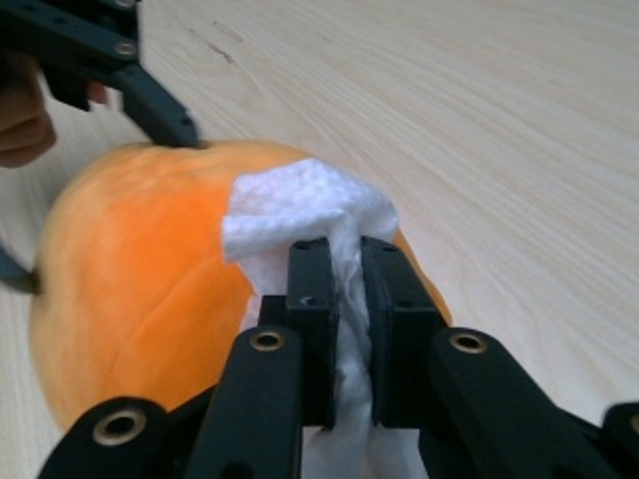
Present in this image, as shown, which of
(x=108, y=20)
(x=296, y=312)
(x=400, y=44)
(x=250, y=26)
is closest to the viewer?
(x=296, y=312)

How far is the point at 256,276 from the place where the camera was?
9.9 centimetres

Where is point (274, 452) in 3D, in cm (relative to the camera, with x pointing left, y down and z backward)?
(0.5, 2.4, -4.8)

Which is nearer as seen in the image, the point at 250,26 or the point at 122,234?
the point at 122,234

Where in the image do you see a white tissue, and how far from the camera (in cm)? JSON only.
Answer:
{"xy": [306, 200], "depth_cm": 10.9}

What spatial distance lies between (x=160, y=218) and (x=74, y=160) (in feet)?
0.77

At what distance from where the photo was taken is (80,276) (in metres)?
0.12

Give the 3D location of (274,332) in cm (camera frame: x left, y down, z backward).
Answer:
(0.7, 1.5, -7.0)

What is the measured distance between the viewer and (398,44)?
0.36m

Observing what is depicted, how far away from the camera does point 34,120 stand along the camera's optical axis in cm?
18.2

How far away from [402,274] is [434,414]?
0.085 feet

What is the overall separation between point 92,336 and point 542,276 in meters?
0.19

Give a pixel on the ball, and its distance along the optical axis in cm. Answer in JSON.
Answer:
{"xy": [136, 260], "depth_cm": 10.0}

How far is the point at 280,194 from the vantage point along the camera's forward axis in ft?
0.36

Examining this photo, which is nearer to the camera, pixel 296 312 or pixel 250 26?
pixel 296 312

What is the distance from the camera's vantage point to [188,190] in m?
0.11

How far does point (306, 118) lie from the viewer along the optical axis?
0.999 ft

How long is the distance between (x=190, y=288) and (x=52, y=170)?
0.840 ft

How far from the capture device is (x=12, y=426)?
0.18m
